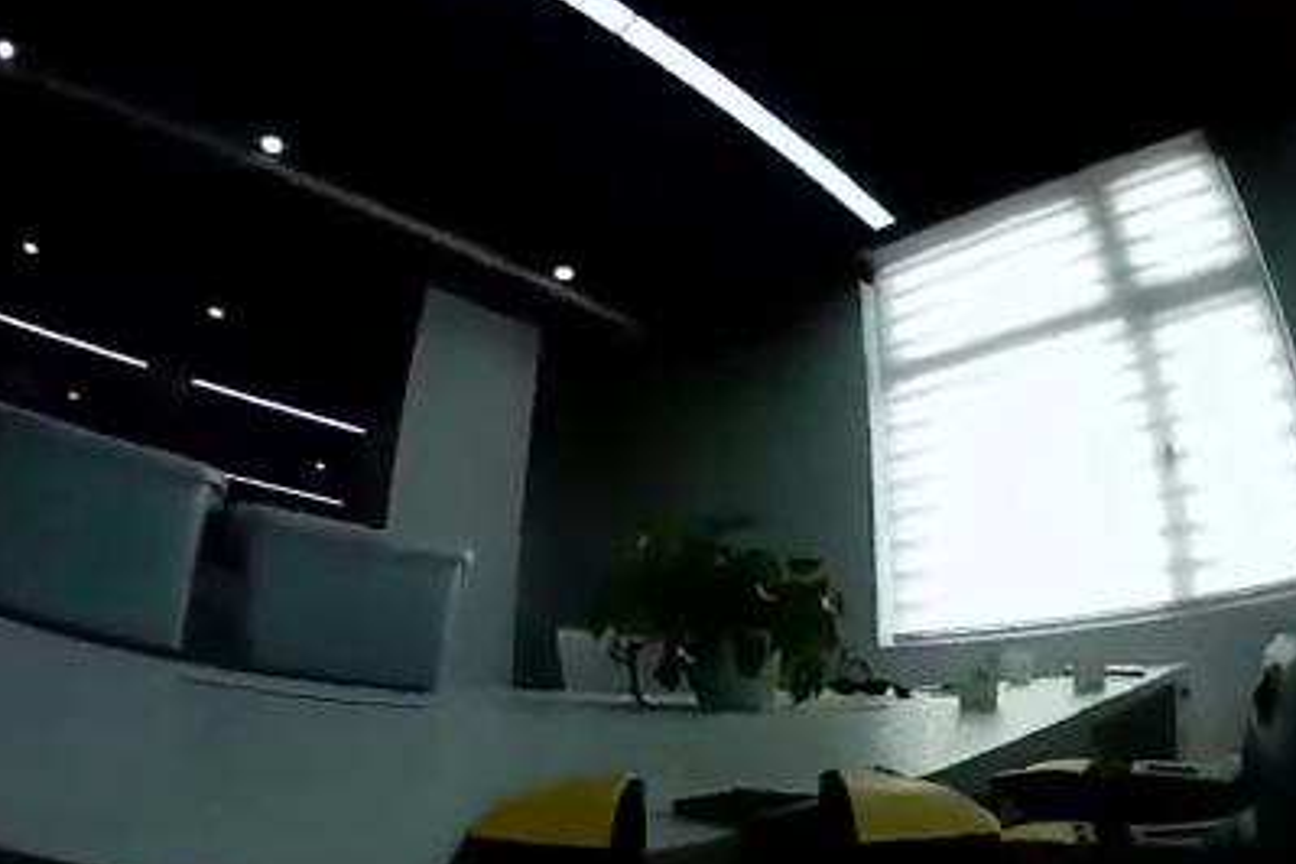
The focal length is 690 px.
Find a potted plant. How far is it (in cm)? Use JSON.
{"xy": [732, 625], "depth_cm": 106.3}
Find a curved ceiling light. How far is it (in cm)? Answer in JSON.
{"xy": [667, 50], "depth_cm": 192.6}
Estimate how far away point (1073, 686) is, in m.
0.978
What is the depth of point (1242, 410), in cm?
183.0
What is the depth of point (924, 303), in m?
2.826
